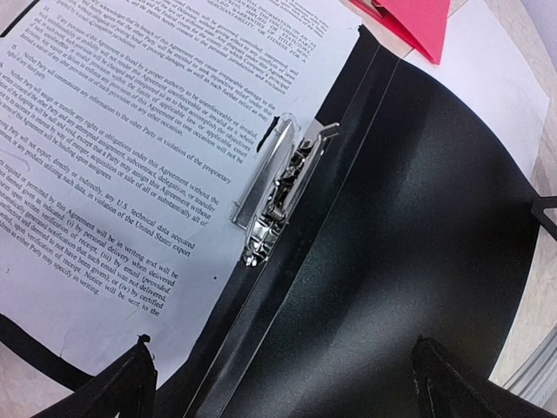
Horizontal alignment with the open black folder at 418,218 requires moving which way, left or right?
right
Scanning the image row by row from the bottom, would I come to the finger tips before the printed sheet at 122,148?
yes
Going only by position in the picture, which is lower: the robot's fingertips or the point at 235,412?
the point at 235,412
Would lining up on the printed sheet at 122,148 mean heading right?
no
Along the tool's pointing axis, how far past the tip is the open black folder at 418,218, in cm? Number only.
12.1
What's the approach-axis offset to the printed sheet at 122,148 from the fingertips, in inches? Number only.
3.2
